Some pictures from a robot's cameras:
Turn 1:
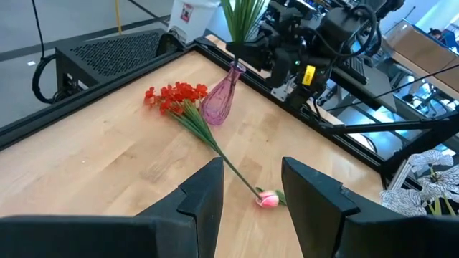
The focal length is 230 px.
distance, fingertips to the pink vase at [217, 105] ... 43.8 cm
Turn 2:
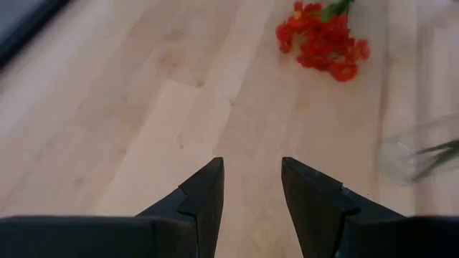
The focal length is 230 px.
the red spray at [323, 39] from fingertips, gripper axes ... Right by 12.5 cm, up by 6.6 cm and forward by 27.3 cm
